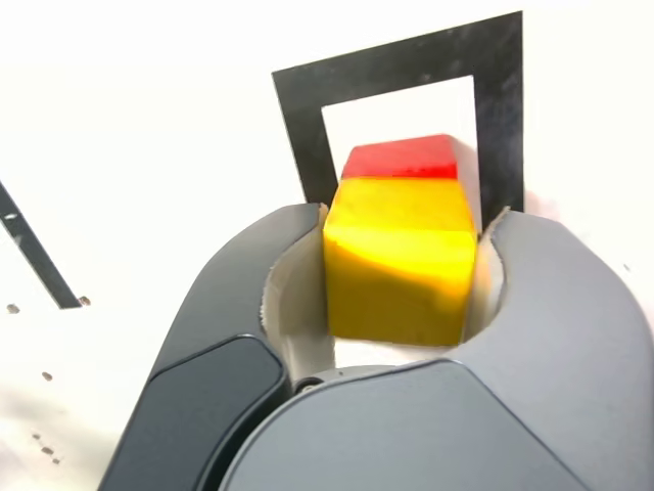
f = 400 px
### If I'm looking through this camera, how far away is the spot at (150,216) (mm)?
about 213 millimetres

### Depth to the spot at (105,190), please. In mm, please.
about 211 millimetres

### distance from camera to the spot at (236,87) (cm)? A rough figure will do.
about 17 centimetres

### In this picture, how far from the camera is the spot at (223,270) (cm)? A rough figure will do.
about 9 centimetres

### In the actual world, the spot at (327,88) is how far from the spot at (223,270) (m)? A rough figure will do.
about 0.10 metres

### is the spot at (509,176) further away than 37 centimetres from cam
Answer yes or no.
no

